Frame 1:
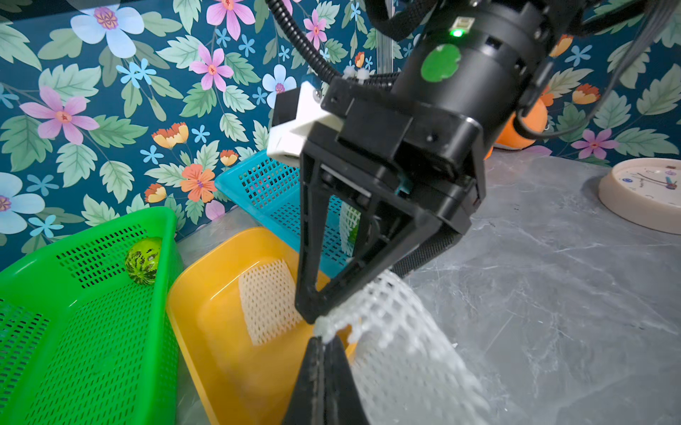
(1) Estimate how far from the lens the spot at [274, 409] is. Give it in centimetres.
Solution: 24.9cm from the camera.
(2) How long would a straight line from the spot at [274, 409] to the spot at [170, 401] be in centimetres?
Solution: Around 10.6cm.
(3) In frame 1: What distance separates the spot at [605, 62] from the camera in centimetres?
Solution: 43.1cm from the camera.
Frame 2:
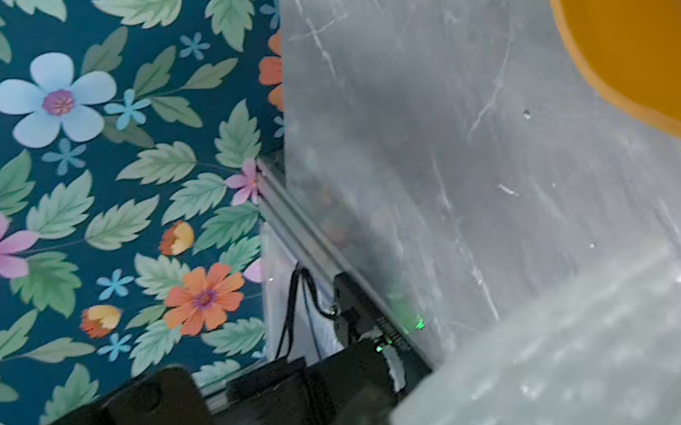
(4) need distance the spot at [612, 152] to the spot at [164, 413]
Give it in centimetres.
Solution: Around 20.3cm.
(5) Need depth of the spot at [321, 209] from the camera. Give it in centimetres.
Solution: 61.6cm or so.
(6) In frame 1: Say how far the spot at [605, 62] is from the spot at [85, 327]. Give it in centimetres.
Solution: Roughly 97.3cm in a straight line.
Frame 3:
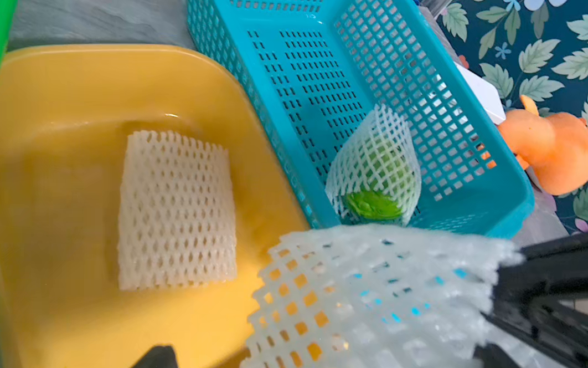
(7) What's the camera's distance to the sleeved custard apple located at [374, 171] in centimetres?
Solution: About 30.0cm from the camera.
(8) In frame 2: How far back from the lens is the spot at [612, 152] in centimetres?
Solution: 26.8cm or so.
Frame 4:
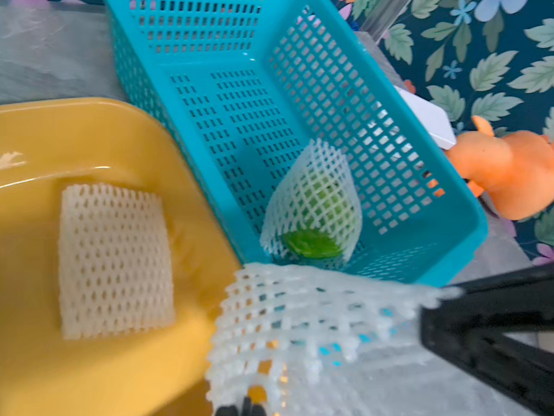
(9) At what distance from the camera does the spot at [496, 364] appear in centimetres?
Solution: Looks like 10.9cm.
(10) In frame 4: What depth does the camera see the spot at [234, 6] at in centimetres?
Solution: Looks like 40.4cm.
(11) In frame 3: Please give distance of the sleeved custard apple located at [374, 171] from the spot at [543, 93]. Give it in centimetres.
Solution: The distance is about 51.6cm.
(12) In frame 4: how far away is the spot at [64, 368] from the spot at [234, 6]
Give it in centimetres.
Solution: Straight line: 37.0cm.
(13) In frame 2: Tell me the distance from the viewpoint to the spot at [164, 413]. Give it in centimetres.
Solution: 21.0cm.
